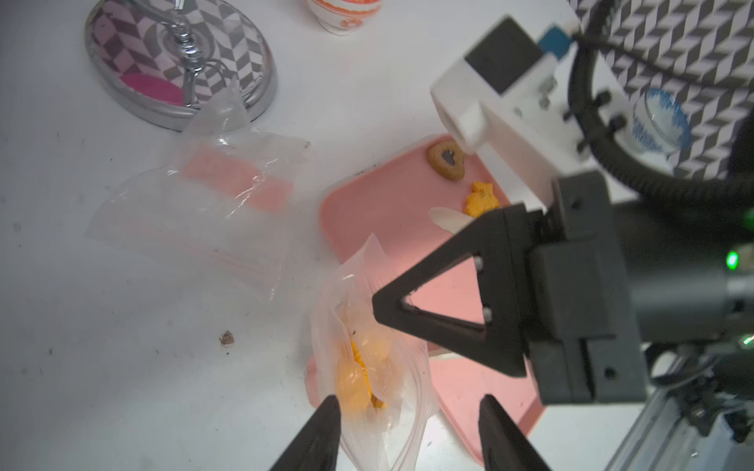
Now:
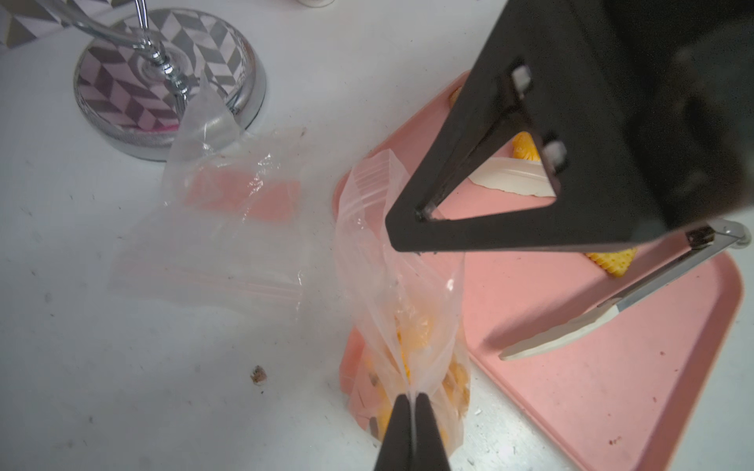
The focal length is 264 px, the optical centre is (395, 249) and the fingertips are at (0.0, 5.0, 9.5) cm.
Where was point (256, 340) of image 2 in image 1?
[229, 307]
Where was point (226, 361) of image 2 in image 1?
[198, 320]
